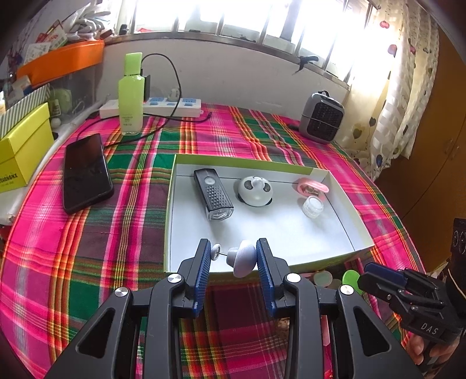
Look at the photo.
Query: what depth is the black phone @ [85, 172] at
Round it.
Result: Around 18 centimeters.
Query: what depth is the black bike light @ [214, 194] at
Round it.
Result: Around 19 centimeters.
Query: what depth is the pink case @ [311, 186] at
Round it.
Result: Around 24 centimeters.
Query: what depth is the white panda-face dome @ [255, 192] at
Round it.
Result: Around 22 centimeters.
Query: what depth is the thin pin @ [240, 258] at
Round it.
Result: Around 11 centimeters.
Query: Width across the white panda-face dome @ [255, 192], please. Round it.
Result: Around 5 centimeters.
